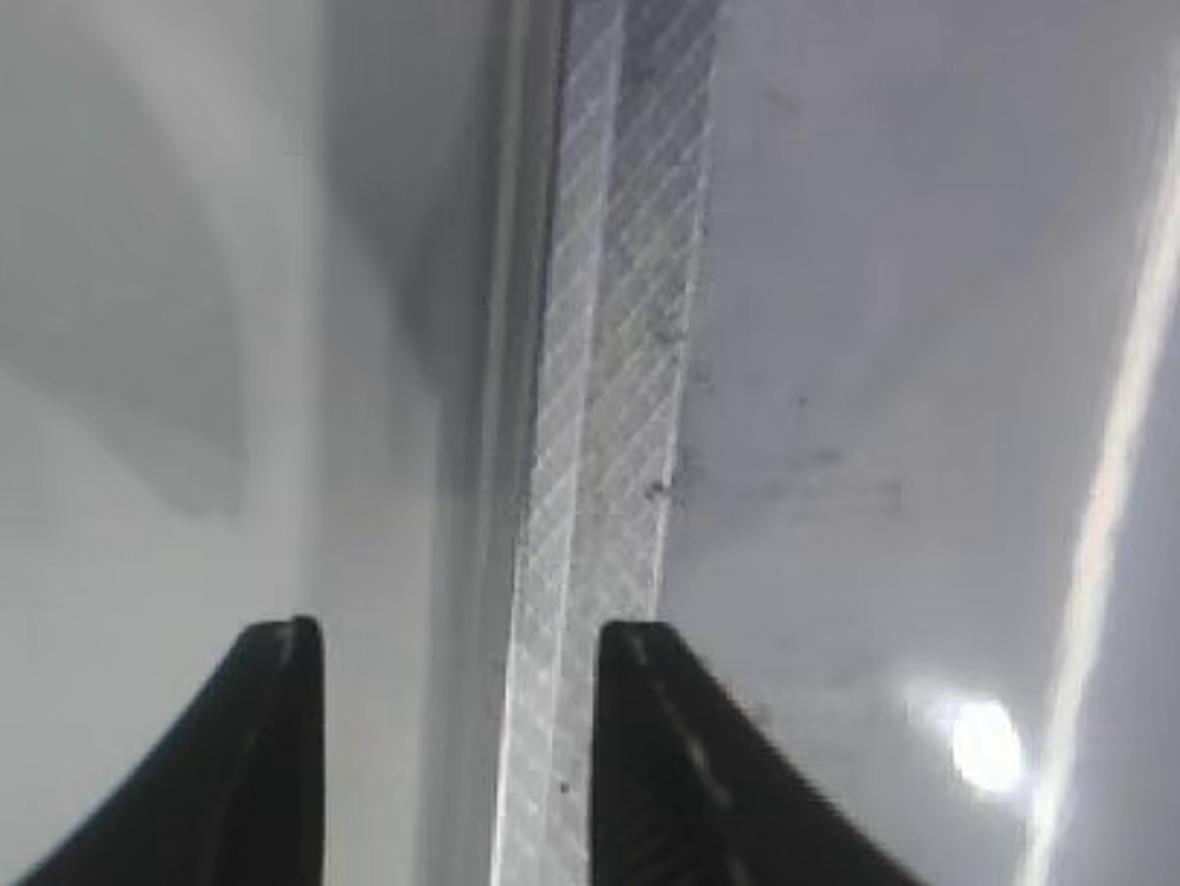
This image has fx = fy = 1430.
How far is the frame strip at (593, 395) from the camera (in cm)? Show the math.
True size ≈ 1.3 cm
Opposite edges: (539, 391), (678, 403)
Size in the image = √((678 − 539)² + (403 − 391)²) = 140 px
Depth = focal length × true size / size in the image = 1430 × 1.3 / 140 = 13.3 cm
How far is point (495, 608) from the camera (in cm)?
14.0
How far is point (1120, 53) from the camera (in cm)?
13.5
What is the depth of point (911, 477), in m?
0.144
